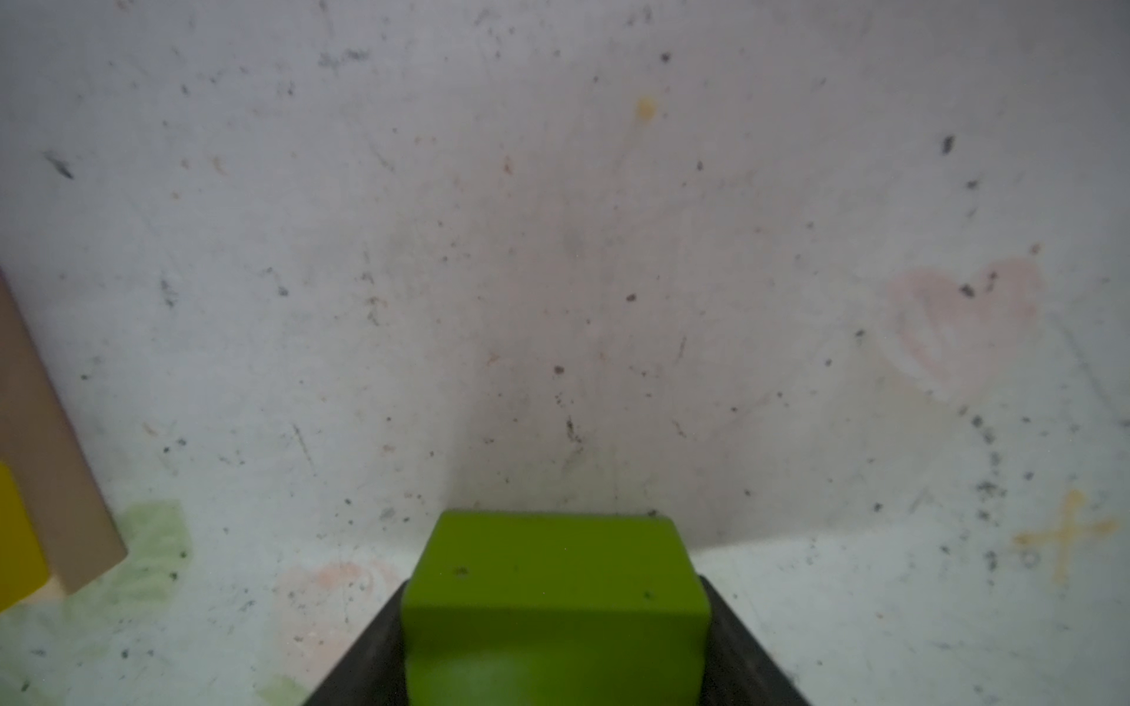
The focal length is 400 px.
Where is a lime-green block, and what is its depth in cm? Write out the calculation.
Location: (555, 609)
Endpoints: (401, 608), (709, 608)
Apparent size = 709 - 401 = 308 px
True size ≈ 5.9 cm
Depth = focal length × true size / apparent size = 400 × 5.9 / 308 = 7.7 cm
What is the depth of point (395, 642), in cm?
7.3
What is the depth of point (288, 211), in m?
0.09
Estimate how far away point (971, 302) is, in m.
0.09
